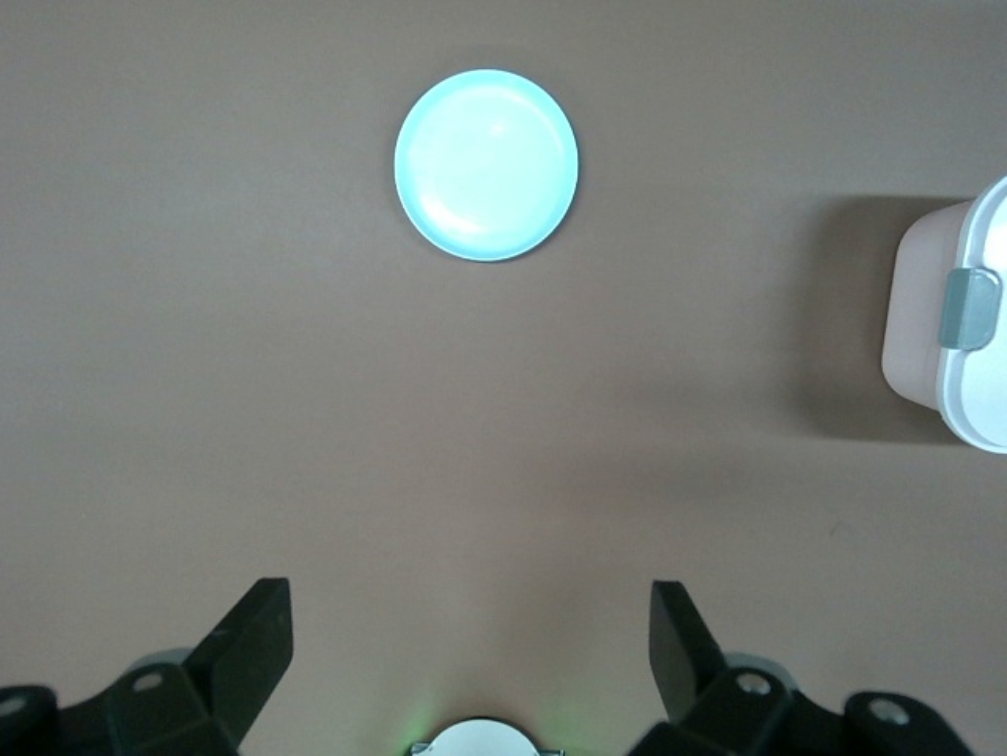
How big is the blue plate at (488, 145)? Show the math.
True size ~ 18.6 cm
Edges: (486, 70), (486, 260)
Size in the image = 260 - 70 = 190 px
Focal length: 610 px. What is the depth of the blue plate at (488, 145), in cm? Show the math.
Distance = focal length * true size / size in the image = 610 * 18.6 / 190 = 59.7 cm
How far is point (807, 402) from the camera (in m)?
0.658
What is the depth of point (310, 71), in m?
0.619
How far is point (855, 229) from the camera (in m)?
0.628
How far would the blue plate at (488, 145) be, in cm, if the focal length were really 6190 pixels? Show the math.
Distance = focal length * true size / size in the image = 6190 * 18.6 / 190 = 606.0 cm
